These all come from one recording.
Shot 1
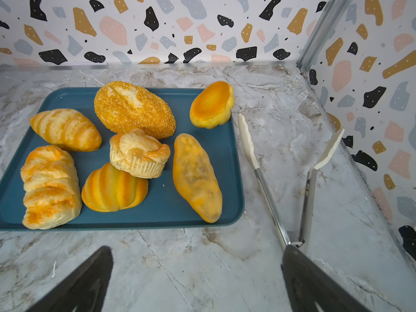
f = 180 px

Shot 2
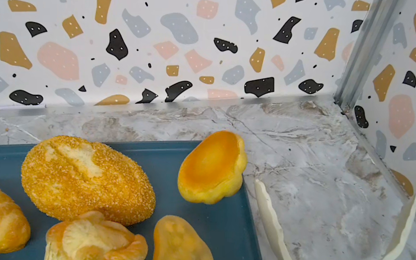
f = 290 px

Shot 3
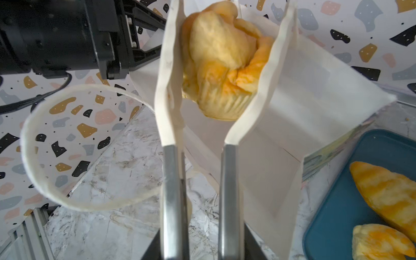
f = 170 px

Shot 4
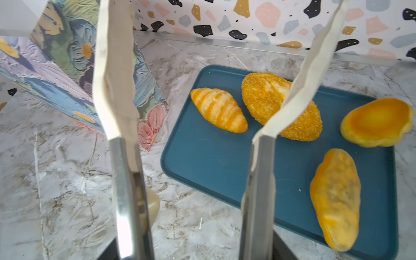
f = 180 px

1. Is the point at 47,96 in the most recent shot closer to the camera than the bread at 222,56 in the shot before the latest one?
No.
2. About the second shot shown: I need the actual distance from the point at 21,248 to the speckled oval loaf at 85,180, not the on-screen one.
92 mm.
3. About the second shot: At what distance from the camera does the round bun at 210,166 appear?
334 mm.
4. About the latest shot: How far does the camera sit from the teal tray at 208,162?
354 mm.
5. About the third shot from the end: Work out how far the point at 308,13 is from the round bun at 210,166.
301 mm.
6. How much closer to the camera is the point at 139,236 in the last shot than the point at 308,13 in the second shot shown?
428 mm.
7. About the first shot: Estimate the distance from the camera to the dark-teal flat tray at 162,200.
273 mm.
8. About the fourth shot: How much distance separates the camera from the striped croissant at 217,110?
348 mm.
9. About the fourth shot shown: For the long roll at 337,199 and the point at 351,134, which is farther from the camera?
The point at 351,134.
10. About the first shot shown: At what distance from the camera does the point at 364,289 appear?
250 mm.
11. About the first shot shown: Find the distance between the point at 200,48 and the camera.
455 mm.
